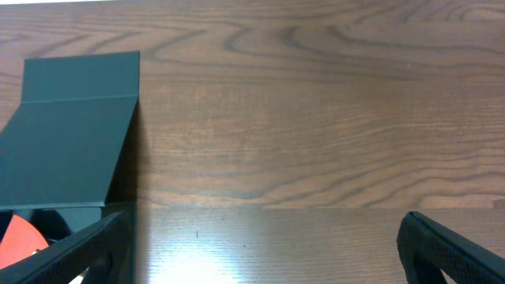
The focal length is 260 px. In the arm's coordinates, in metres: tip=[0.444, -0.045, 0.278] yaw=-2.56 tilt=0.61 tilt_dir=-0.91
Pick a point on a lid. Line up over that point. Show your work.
Lid: at (64, 133)
Spot straight below the gripper: (261, 199)
Gap right in the picture ≈ -0.294 m
Gap up in the picture ≈ 0.093 m
Picture right, in the arm's axes = (cos(yaw), sin(yaw)) = (cos(-2.56), sin(-2.56)) = (-0.836, -0.549)
Picture up, in the arm's axes = (-sin(yaw), cos(yaw)) = (0.549, -0.836)
Move = gap right · picture right + gap up · picture up = -0.294 · (-0.836, -0.549) + 0.093 · (0.549, -0.836) = (0.297, 0.084) m
Target = tip + move = (0.444, -0.045) + (0.297, 0.084) = (0.741, 0.039) m
Length of the move = √(0.297² + 0.084²) = 0.309 m
Lined up before the move (within 0.02 m)? 0.309 ≥ 0.02, so no
